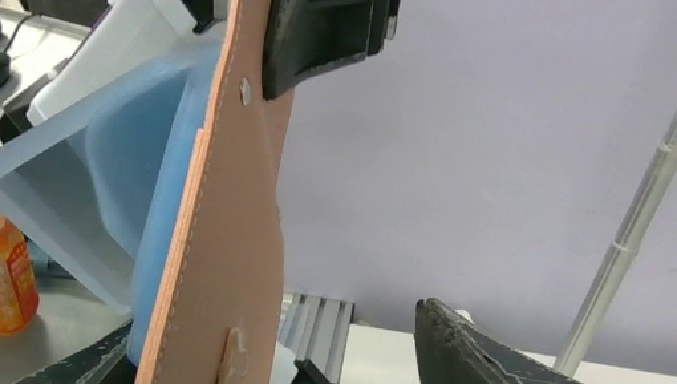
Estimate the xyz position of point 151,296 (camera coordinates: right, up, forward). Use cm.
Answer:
(-3.7, -2.1, 11.2)

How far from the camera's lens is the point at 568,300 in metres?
0.788

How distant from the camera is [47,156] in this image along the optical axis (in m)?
0.131

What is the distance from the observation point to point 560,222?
0.737m

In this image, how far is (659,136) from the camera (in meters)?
0.670

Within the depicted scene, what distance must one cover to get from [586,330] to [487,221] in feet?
0.638

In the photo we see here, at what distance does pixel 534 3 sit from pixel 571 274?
0.352 meters

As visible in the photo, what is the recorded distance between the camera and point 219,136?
12.2 cm

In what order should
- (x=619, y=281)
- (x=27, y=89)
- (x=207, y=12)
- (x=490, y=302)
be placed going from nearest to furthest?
(x=207, y=12) < (x=27, y=89) < (x=619, y=281) < (x=490, y=302)

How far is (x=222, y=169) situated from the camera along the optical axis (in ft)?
0.410

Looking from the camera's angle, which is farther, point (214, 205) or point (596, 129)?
point (596, 129)

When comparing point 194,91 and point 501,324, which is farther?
point 501,324

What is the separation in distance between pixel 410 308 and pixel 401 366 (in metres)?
0.112

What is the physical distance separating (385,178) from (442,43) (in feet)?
0.587

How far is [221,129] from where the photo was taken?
4.79 inches

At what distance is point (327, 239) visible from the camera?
802 millimetres

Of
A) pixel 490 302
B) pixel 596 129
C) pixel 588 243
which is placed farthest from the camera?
pixel 490 302

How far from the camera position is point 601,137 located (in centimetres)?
68.1

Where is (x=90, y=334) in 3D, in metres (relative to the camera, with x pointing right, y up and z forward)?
(-0.330, -0.189, 0.731)

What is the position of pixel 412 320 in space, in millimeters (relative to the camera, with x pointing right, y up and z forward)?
(108, -191, 843)

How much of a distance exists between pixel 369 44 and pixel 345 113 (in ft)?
1.550

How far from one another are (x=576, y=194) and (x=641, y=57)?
0.551 feet

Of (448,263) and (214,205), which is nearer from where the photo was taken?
(214,205)
